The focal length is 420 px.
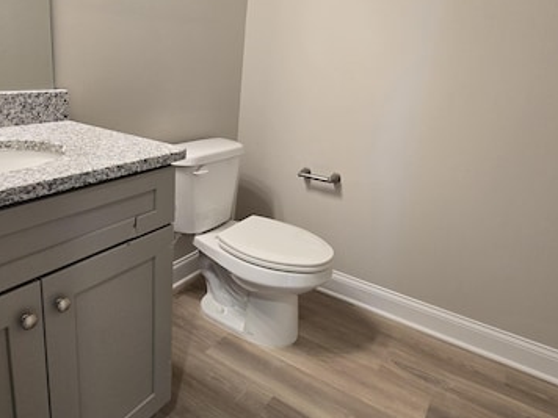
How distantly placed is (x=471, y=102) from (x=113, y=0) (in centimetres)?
138

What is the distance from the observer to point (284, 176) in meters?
2.14

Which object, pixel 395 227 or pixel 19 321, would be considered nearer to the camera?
pixel 19 321

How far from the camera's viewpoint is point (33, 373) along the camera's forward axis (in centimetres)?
88

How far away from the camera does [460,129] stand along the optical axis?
166 centimetres

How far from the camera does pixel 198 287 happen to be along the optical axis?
212cm

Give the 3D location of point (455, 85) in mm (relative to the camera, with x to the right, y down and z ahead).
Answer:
(674, -489, 1619)

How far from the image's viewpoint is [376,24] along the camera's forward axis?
1.68 m

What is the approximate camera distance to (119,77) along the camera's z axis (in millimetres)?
1477

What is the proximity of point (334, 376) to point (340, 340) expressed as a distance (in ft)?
0.70

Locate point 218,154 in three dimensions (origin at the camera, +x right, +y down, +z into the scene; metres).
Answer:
(-0.26, -0.24, 1.72)

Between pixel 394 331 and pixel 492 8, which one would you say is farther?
pixel 394 331

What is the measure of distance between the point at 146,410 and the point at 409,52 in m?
1.56

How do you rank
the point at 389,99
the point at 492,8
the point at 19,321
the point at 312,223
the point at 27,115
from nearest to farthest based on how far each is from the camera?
1. the point at 19,321
2. the point at 27,115
3. the point at 492,8
4. the point at 389,99
5. the point at 312,223

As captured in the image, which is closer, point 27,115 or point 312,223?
point 27,115

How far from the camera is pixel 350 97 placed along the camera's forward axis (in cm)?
184

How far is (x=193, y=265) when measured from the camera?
7.04ft

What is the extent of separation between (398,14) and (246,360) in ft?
4.89

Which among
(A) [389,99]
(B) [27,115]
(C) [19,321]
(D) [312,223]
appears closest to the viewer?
(C) [19,321]

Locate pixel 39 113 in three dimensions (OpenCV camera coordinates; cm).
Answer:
(-77, -31, 124)

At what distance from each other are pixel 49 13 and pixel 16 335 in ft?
3.21

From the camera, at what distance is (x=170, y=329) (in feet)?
4.04

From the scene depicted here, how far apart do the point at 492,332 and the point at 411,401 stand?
1.63 ft
